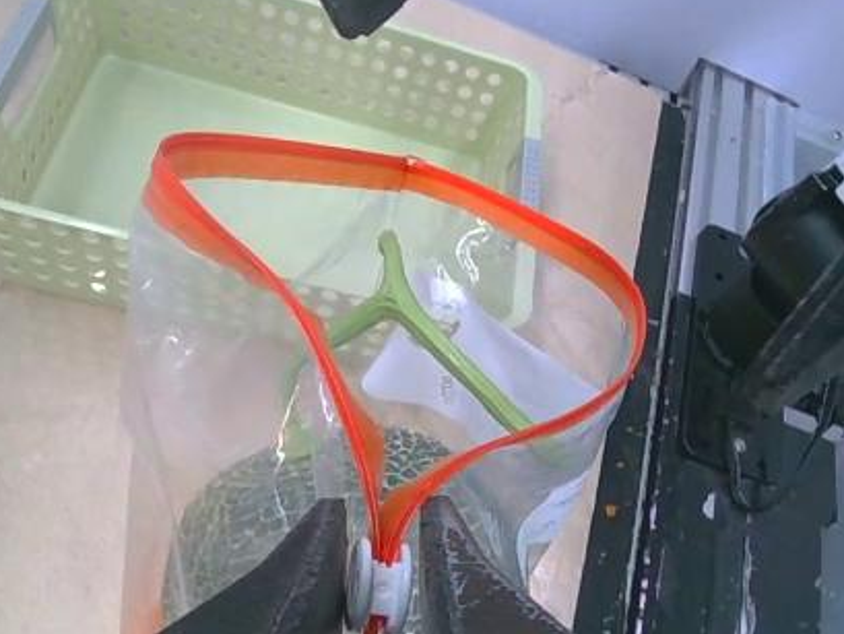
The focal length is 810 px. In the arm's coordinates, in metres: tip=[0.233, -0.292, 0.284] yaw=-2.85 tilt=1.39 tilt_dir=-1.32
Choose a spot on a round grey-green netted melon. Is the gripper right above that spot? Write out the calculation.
Round grey-green netted melon: pixel (258, 496)
Going straight down, the gripper lands at: (383, 513)
Offset right in the picture ≈ -0.022 m
Offset up in the picture ≈ 0.016 m
Picture right, in the arm's axes = (cos(yaw), sin(yaw)) = (cos(-2.85), sin(-2.85)) = (-0.958, -0.287)
Picture up, in the arm's axes = (-sin(yaw), cos(yaw)) = (0.287, -0.958)
Move = offset right × picture right + offset up × picture up = -0.022 × (-0.958, -0.287) + 0.016 × (0.287, -0.958) = (0.026, -0.009) m
New position = tip + move = (0.233, -0.292) + (0.026, -0.009) = (0.259, -0.301) m
Distance to move = √(0.026² + (-0.009)²) = 0.028 m
Lined up (within 0.02 m)? 0.028 ≥ 0.02, so no
